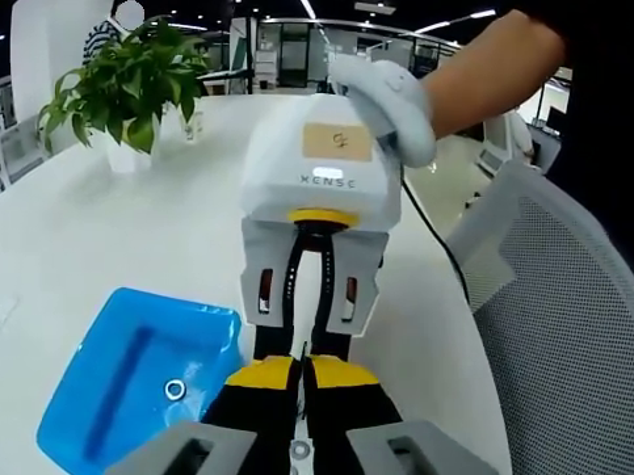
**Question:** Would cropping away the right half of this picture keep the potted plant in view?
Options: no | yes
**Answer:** yes

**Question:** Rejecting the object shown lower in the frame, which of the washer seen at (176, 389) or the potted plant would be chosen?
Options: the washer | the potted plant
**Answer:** the potted plant

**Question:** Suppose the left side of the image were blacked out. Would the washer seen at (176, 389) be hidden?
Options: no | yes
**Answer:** yes

